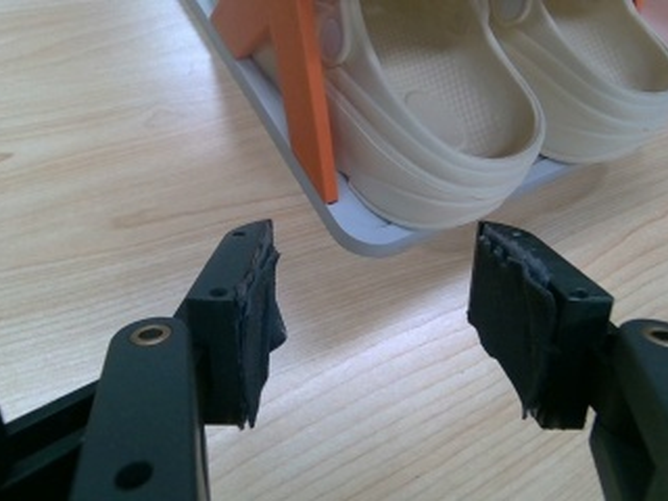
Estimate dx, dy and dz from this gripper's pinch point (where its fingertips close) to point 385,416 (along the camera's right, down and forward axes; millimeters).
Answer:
(12, 67, 77)

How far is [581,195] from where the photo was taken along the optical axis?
27.6cm

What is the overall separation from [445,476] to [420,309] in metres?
0.072

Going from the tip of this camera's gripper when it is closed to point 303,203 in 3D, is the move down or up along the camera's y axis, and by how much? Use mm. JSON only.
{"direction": "up", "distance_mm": 26}

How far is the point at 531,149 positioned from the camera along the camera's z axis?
19.4cm

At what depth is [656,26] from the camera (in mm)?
345

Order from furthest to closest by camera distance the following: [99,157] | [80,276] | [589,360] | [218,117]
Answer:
[218,117]
[99,157]
[80,276]
[589,360]

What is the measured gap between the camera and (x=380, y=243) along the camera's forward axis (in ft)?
0.711

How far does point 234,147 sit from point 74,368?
5.14 inches

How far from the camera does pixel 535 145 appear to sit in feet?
0.641

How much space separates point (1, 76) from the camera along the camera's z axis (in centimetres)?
23.4

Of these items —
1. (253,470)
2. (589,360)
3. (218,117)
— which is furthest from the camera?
(218,117)

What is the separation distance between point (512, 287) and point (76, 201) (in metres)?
0.197

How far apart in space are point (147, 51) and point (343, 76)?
0.439 feet

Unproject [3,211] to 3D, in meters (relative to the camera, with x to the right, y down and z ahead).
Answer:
(-0.147, -0.017, 0.199)

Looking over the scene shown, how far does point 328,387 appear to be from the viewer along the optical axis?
0.190m

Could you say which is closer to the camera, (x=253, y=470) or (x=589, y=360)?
(x=589, y=360)

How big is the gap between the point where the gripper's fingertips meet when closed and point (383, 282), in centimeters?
10.9

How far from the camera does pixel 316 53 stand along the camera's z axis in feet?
0.616

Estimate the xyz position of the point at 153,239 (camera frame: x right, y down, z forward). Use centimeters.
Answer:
(-8.3, -0.5, 20.7)

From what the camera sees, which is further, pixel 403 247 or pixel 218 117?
pixel 218 117

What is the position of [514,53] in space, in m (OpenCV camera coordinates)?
(0.098, -0.107, 0.246)

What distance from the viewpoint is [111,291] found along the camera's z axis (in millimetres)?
191

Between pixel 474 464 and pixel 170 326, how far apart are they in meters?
0.161

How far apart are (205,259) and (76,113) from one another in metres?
0.109

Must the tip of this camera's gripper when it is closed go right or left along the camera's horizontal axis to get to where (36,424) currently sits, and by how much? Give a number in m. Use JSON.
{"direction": "left", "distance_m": 0.051}

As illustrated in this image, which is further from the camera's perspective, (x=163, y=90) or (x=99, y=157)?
(x=163, y=90)
